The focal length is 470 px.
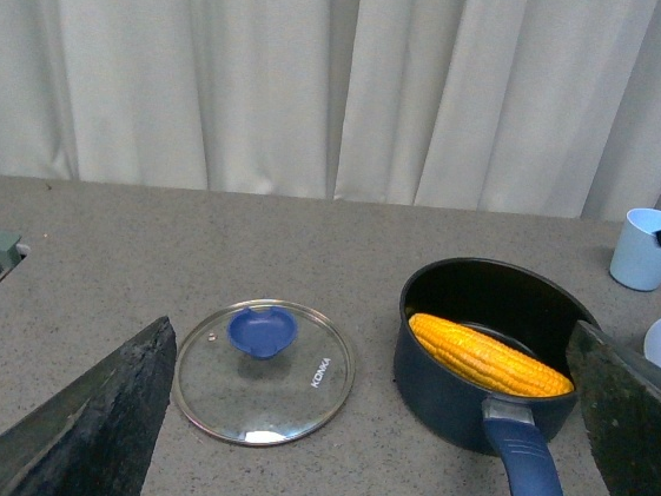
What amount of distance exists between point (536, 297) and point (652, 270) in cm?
22.9

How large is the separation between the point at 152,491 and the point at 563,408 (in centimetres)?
30.8

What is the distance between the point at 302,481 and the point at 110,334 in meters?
0.247

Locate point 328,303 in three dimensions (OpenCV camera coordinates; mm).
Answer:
(-3, 62, 529)

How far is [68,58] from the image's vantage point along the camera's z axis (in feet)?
2.056

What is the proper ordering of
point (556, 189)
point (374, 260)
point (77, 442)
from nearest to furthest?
point (77, 442), point (374, 260), point (556, 189)

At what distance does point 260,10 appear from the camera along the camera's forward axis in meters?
0.586

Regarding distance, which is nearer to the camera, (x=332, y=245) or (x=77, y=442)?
(x=77, y=442)

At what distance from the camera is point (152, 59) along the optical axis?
0.623 meters

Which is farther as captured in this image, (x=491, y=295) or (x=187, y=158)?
(x=187, y=158)

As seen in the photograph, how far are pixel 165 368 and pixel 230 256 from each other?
0.507 meters

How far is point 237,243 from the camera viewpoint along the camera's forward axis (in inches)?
24.26

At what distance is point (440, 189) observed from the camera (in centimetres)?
71.3

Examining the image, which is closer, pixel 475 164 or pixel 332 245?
pixel 332 245

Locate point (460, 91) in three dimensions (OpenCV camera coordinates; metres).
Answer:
(0.168, -0.204, 0.612)

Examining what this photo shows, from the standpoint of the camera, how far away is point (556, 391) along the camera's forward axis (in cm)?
35.3

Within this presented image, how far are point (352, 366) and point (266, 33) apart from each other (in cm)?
43.0

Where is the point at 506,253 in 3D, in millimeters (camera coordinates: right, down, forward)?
(238, 8, 641)

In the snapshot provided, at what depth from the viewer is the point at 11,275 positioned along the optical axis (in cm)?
53.4

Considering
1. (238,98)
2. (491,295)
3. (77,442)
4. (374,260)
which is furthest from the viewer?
(238,98)

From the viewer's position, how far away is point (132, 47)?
61.5cm

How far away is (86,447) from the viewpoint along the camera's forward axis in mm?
67

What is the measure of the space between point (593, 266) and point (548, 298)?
0.243 m
